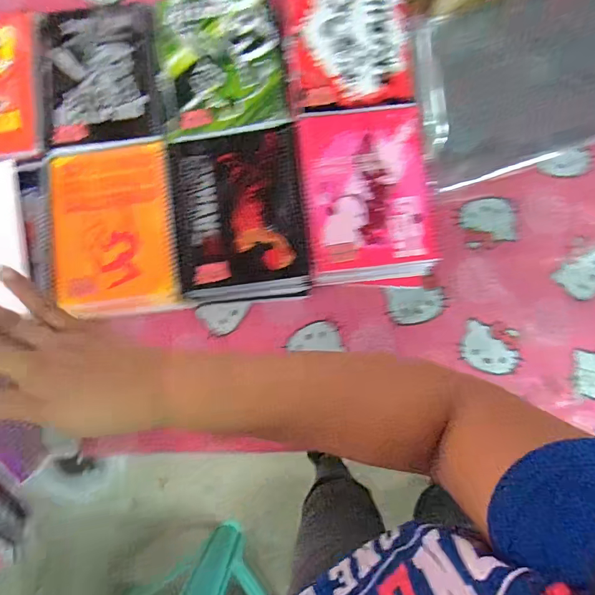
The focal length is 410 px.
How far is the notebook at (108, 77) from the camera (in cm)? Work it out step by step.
Edge pixels: (98, 4), (98, 144)
True size ≈ 18.6 cm
Size in pixels = 144 - 4 = 140 px
Depth = focal length × true size / size in pixels = 410 × 18.6 / 140 = 54.5 cm
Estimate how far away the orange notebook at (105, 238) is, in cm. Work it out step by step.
Edge pixels: (113, 145), (113, 315)
True size ≈ 21.5 cm
Size in pixels = 315 - 145 = 170 px
Depth = focal length × true size / size in pixels = 410 × 21.5 / 170 = 51.9 cm
